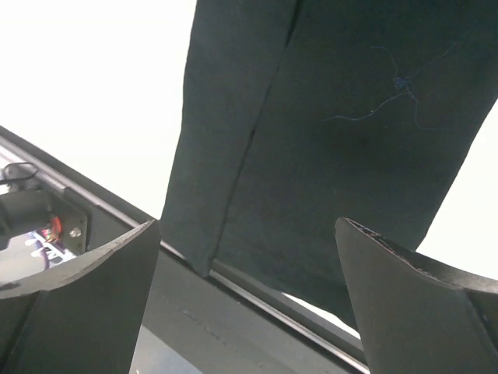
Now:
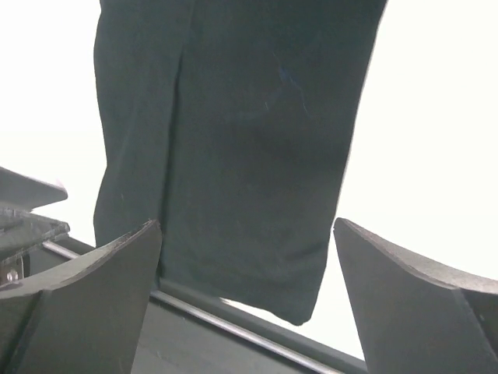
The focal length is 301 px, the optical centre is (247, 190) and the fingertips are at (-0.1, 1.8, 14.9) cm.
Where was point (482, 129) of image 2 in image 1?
out of view
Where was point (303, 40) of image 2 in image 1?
[432, 48]
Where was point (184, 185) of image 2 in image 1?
[263, 179]
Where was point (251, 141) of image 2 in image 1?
[346, 145]
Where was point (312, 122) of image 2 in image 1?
[421, 135]
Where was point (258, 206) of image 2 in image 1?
[341, 210]
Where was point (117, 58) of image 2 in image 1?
[212, 50]
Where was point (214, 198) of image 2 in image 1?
[293, 195]
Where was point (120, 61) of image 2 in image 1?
[214, 54]
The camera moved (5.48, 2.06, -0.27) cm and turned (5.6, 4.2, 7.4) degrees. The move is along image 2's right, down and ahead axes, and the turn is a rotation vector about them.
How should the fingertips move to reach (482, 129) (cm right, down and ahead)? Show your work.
Same point in image 1: out of view, so can't triangulate
Depth by eye ≈ 18.7 cm
Right of the camera ≈ 15.0 cm
Down from the camera ≈ -3.9 cm
Offset = (right, down, depth) − fingertips = (15.0, -3.9, 18.7) − (-0.1, 1.8, 14.9) = (15.1, -5.7, 3.8) cm
Between the fingers? no
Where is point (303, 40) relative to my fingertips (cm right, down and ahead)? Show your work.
Same point in image 1: (432, 48)
Lens distortion: small
Without the rotation = (432, 48) rotated by (-5.6, -4.2, -7.4) degrees = (380, 68)
Disparity in x = 380 − 303 = 77 px
Pixels from centre = 380 − 247 = 133 px
Depth = (focal length × move right − pixels from centre × move ahead) ÷ disparity = (301 × 5.48 − 133 × (-0.27)) ÷ 77 = (1649.48 − (-35.91)) ÷ 77 = 1685.39 ÷ 77 = 21.9 cm
Right of the camera ≈ 4.2 cm
Down from the camera ≈ -11.1 cm
Offset = (right, down, depth) − fingertips = (4.2, -11.1, 21.9) − (-0.1, 1.8, 14.9) = (4.3, -12.9, 7.0) cm
Between the fingers? no
